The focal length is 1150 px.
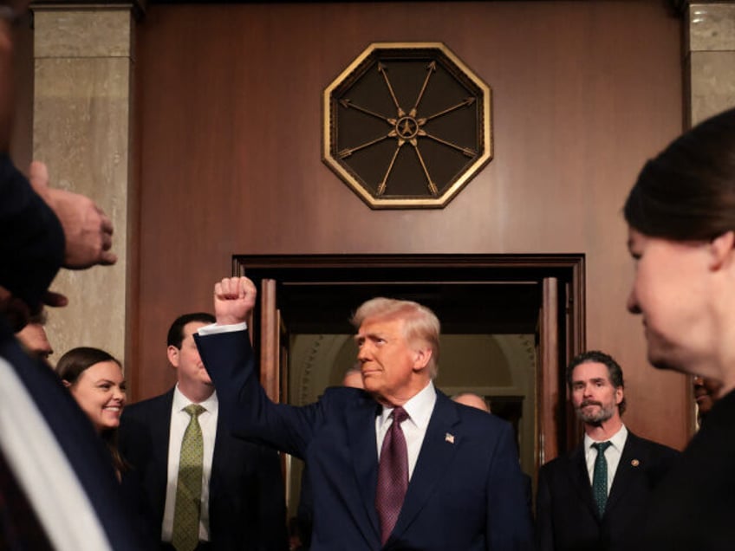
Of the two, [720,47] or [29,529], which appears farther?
[720,47]

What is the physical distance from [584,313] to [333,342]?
6.08 m

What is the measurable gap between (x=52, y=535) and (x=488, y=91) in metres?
5.97

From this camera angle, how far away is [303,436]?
4168mm

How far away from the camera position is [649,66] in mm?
6520

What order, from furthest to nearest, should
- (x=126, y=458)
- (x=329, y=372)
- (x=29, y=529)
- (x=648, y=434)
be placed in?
1. (x=329, y=372)
2. (x=648, y=434)
3. (x=126, y=458)
4. (x=29, y=529)

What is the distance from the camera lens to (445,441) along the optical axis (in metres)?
4.20

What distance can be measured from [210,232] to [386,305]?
7.29 feet

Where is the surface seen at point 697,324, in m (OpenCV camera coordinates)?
(0.36, 0.05, 1.25)

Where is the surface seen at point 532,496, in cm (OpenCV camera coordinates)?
(101, 135, 700)

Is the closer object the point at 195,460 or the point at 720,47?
the point at 195,460

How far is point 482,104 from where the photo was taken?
6.52 m

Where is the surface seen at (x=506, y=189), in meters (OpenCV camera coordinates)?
(0.79, -0.49, 6.50)

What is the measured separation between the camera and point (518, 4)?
6.62m

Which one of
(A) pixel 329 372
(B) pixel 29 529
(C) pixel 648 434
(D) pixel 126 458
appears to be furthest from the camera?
(A) pixel 329 372

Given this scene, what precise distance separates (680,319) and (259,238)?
5329 millimetres

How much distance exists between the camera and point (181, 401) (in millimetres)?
5117

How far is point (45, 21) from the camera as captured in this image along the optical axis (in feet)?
20.8

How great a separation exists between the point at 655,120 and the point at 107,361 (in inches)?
135

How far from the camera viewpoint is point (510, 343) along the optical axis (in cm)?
1305

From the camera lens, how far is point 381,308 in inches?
178

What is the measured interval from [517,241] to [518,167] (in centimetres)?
42
